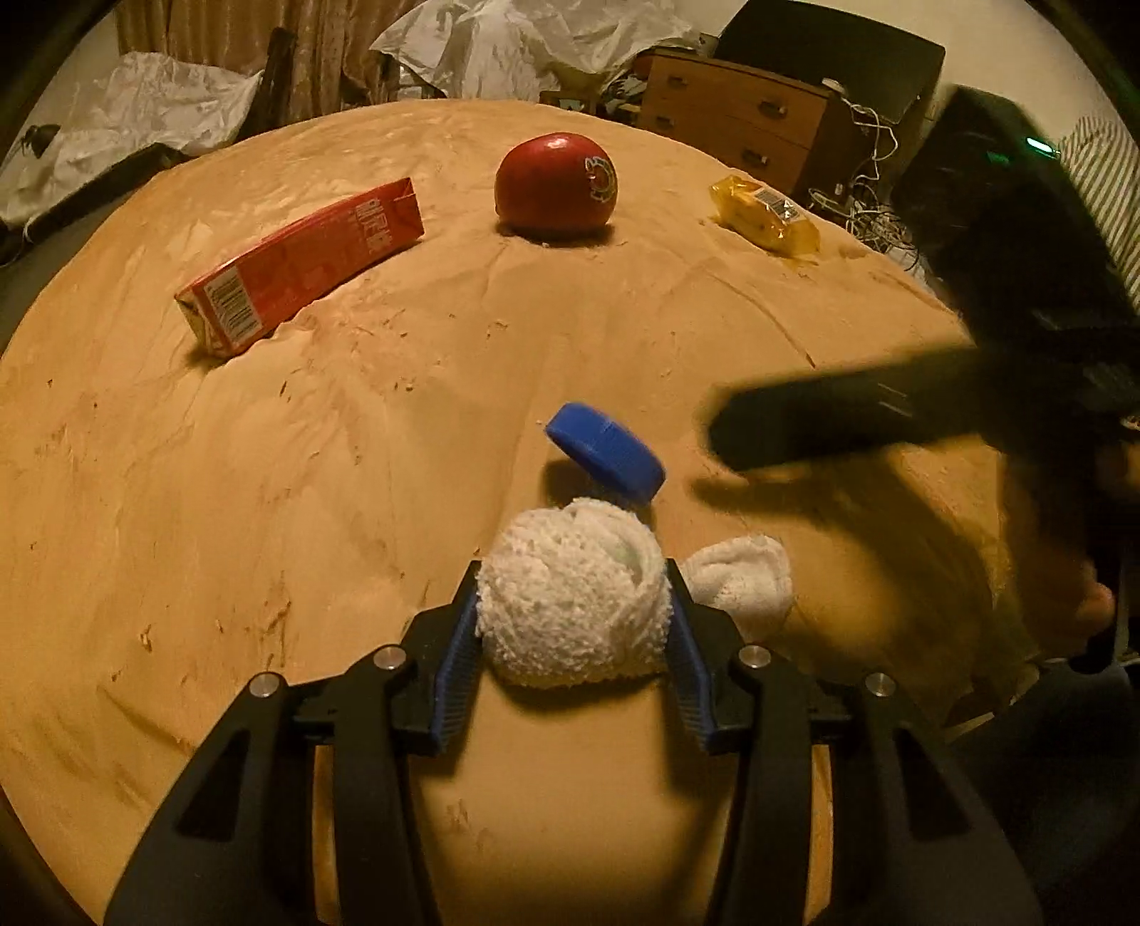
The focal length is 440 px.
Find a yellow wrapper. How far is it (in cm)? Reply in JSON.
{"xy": [767, 213], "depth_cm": 28.6}
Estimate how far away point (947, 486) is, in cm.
17.9
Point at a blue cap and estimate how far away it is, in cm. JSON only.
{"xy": [606, 456], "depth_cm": 11.3}
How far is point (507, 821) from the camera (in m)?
0.08
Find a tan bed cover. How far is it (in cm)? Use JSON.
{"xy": [284, 464], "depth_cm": 12.0}
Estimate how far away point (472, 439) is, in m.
0.14
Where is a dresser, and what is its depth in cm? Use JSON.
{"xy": [741, 128], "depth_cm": 100.5}
